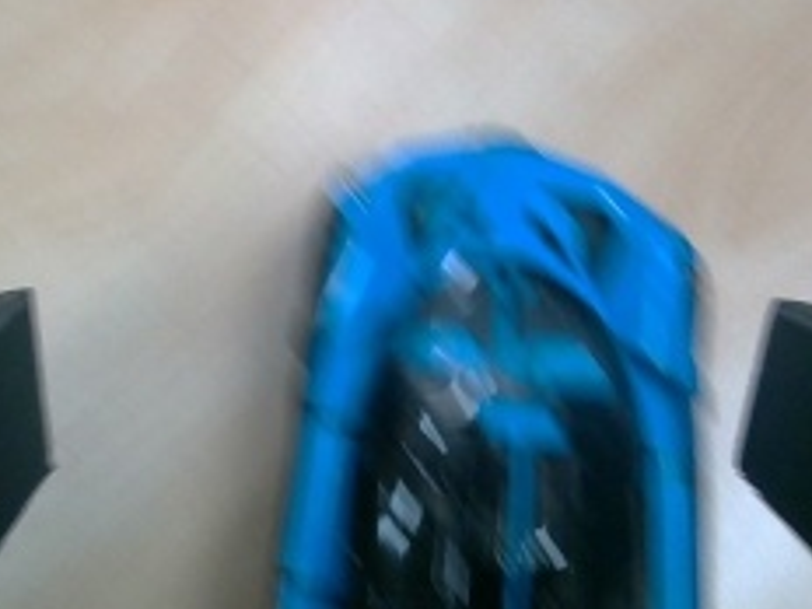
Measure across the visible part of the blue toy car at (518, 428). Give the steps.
Actual size ≈ 6.2 cm
Edges: (299, 428), (694, 428)
Size in the image = 694 - 299 = 395 px
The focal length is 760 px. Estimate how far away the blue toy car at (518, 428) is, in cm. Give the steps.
Distance = focal length × actual size / size in the image = 760 × 6.2 / 395 = 11.9 cm
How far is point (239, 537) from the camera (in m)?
0.134
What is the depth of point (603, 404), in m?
0.118
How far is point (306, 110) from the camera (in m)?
0.168
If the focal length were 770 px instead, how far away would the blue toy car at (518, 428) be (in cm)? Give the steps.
Distance = focal length × actual size / size in the image = 770 × 6.2 / 395 = 12.1 cm
